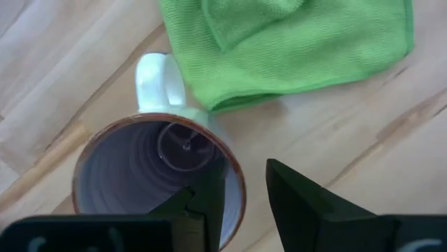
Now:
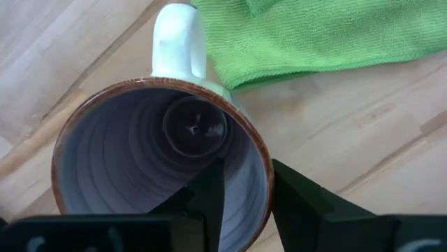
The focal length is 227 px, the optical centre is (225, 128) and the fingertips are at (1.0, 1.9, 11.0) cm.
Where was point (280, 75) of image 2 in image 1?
[251, 97]
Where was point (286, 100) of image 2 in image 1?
[260, 119]
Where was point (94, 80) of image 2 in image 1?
[92, 112]
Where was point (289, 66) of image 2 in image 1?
[258, 89]
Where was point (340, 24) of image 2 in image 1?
[296, 55]
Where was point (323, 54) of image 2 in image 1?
[285, 80]
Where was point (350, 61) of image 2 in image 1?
[308, 84]
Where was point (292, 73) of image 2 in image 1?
[261, 95]
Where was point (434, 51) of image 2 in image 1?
[375, 72]
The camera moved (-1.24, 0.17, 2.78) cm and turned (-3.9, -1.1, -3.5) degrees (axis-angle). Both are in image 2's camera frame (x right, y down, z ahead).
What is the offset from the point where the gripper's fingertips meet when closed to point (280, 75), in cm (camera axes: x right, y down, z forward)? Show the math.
In image 1: (251, 97)
Lens distortion: small
Corrected for the turn = (251, 97) rotated by (3.9, 1.1, 3.5) degrees = (258, 83)
Disparity in x = 258 - 280 = -22 px
Pixels from centre = 258 - 225 = 33 px
Depth = (focal length × move right - pixels from centre × move ahead) / disparity = (227 × (-1.24) - 33 × 2.78) / (-22) = (-281.48 - 91.74) / (-22) = -373.22 / (-22) = 17.0 cm
Right of the camera = (x - centre x) × depth / focal length = (280 - 225) × 17.0 / 227 = 4.1 cm
Down from the camera = (y - centre y) × depth / focal length = (75 - 128) × 17.0 / 227 = -4.0 cm
From the fingertips = (right, down, depth) - fingertips = (4.1, -4.0, 17.0) - (1.0, 1.9, 11.0) = (3.1, -5.9, 6.0) cm
Would closing now pinch that exact spot? no
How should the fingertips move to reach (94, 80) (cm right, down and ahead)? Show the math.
In image 1: (92, 112)
Lens distortion: small
Corrected for the turn = (92, 112) rotated by (3.9, 1.1, 3.5) degrees = (98, 89)
Disparity in y = 89 - 80 = 9 px, too small to triangulate
Depth by eye ≈ 17.9 cm
Right of the camera = (x - centre x) × depth / focal length = (94 - 225) × 17.9 / 227 = -10.3 cm
Down from the camera = (y - centre y) × depth / focal length = (80 - 128) × 17.9 / 227 = -3.8 cm
From the fingertips = (right, down, depth) - fingertips = (-10.3, -3.8, 17.9) - (1.0, 1.9, 11.0) = (-11.3, -5.7, 6.9) cm
Would closing now pinch that exact spot? no
